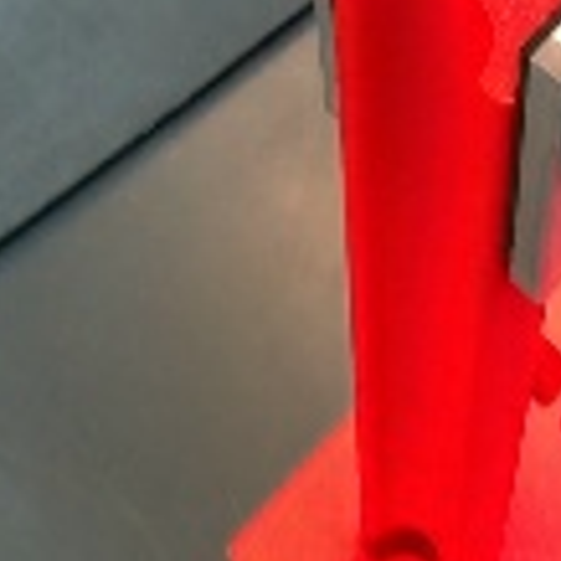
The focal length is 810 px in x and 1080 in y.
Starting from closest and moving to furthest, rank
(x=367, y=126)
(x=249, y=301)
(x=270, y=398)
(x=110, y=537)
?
(x=367, y=126) → (x=110, y=537) → (x=270, y=398) → (x=249, y=301)

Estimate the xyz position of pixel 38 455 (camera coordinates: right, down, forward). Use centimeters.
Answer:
(-9.0, 5.0, 32.1)

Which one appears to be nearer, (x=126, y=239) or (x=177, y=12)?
(x=126, y=239)

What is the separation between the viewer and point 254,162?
38.6 cm

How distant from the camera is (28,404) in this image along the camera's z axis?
332mm

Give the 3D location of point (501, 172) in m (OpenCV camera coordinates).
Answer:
(0.033, -0.012, 0.118)

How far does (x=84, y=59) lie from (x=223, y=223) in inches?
3.37

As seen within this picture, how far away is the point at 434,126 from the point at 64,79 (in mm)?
277

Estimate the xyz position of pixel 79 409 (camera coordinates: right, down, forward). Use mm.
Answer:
(-77, 38, 329)

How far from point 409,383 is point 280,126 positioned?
9.18 inches

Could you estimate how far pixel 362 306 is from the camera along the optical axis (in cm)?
16.8

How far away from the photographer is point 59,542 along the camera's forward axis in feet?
0.996

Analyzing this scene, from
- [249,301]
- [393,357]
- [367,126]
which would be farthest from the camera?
[249,301]

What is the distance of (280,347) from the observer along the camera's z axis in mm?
337

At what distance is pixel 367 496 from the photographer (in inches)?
8.46

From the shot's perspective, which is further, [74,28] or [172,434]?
[74,28]

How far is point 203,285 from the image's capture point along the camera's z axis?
1.160 feet

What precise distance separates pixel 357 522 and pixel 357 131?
0.424 feet

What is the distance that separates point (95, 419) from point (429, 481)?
0.173 meters

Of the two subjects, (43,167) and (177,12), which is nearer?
(43,167)

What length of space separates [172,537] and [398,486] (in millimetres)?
124

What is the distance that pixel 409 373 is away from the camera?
17.4 cm

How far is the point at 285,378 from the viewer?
1.082 ft
